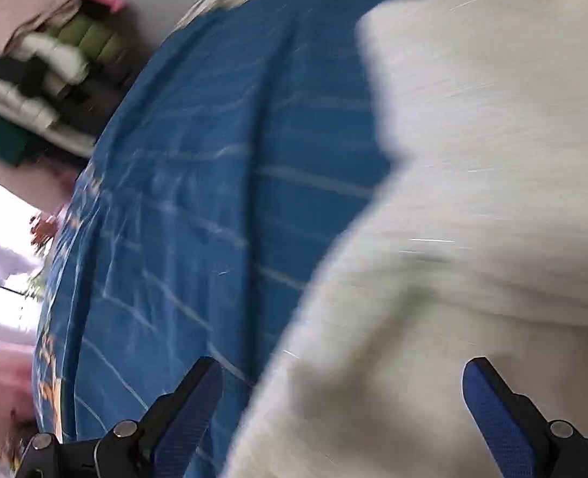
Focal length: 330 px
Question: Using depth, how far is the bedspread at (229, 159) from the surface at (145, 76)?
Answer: About 0.464 meters.

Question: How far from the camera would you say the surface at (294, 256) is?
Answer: About 0.192 meters.

